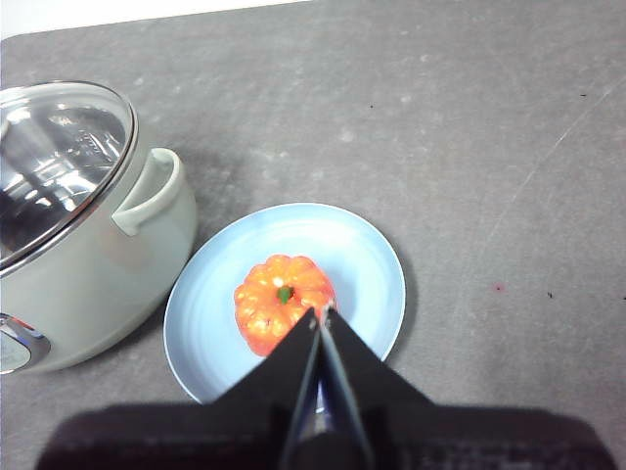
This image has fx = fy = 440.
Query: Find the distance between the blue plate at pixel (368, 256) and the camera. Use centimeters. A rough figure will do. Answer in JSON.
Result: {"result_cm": 39}
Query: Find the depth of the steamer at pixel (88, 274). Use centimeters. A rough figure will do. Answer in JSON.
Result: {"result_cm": 31}
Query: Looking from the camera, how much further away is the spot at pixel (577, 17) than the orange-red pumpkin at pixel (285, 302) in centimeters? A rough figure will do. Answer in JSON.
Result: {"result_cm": 23}
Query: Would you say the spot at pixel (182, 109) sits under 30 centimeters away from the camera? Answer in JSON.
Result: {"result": false}
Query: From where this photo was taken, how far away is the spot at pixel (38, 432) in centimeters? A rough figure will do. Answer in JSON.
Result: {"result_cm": 35}
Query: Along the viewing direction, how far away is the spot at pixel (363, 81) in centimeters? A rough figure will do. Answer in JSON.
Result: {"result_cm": 56}
